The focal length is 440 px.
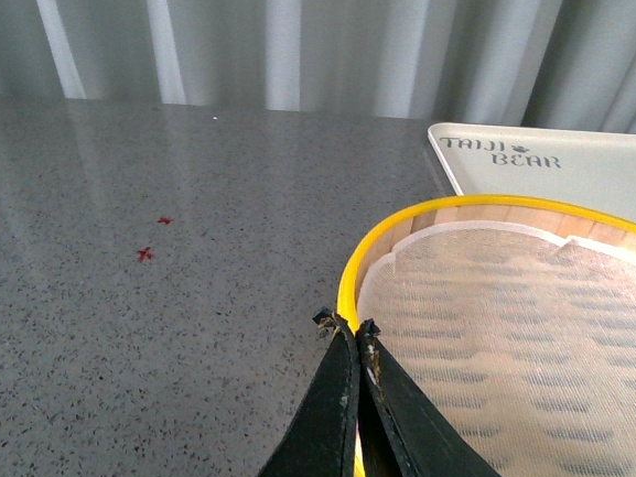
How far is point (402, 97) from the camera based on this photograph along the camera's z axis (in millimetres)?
609

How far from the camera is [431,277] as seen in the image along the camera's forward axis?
0.909ft

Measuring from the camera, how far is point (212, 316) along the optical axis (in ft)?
0.915

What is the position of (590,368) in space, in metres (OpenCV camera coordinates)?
(0.140, 0.067, 0.226)

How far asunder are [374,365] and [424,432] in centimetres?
1.9

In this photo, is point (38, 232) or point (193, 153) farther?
point (193, 153)

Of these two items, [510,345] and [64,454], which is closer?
[64,454]

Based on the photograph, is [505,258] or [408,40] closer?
[505,258]

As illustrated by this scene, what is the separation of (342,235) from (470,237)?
107 mm

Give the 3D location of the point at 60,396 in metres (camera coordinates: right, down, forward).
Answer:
(-0.135, 0.082, 0.222)

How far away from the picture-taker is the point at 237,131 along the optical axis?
56.6 cm

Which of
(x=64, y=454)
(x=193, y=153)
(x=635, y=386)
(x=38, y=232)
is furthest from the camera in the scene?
(x=193, y=153)

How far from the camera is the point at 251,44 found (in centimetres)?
58.9

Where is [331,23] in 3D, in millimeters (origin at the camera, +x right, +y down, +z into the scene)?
(17, -274, 568)

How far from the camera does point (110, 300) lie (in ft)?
0.939

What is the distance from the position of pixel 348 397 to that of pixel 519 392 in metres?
0.169

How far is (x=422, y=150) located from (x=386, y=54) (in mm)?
147

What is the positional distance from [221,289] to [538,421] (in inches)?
7.98

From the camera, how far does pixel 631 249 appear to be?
0.914ft

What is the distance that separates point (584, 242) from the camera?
293mm

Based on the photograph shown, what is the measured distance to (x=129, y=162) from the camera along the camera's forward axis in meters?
0.466

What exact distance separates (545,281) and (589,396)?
0.088m

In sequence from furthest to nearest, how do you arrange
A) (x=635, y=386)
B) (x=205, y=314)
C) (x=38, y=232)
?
1. (x=38, y=232)
2. (x=205, y=314)
3. (x=635, y=386)
